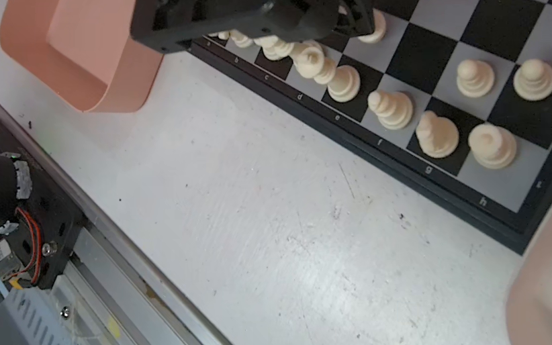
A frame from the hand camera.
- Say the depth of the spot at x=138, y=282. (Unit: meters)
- It's about 0.349 meters away.
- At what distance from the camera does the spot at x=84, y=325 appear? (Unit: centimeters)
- The camera is 36.9 centimeters from the spot at x=84, y=325.
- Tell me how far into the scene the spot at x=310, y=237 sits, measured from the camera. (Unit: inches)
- The depth is 10.6 inches.
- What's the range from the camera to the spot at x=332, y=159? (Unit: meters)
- Roughly 0.265 meters.
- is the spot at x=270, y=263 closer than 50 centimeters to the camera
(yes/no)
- Yes.
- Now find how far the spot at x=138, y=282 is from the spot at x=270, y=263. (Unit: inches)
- Close to 4.7 inches.
